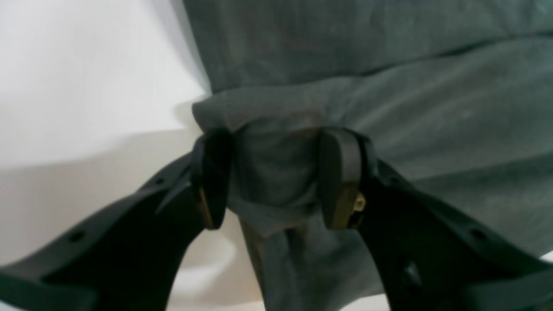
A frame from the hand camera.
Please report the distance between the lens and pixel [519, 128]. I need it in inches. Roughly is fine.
I'd say 5 inches.
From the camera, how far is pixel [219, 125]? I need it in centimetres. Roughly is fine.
Looks like 11 centimetres.
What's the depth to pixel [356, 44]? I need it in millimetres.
That's 113 millimetres.
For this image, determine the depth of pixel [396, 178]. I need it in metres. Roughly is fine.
0.08 metres, roughly.
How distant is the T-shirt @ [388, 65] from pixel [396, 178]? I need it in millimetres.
~69 millimetres
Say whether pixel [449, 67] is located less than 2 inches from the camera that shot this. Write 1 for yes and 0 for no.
0
